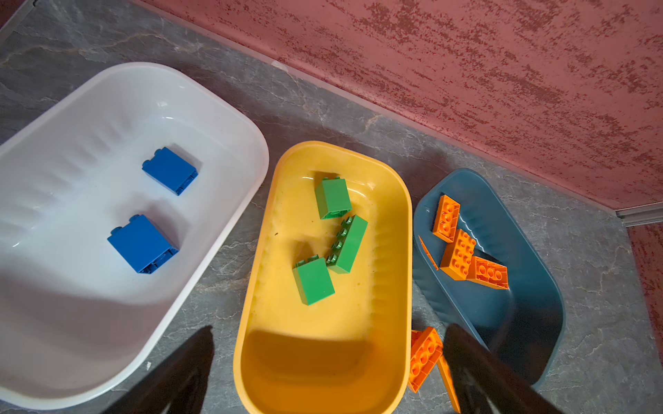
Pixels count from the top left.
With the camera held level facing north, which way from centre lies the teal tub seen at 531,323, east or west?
East
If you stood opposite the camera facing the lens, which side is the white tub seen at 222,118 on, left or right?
Right
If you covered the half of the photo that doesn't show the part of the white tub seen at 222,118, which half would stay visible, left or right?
Left
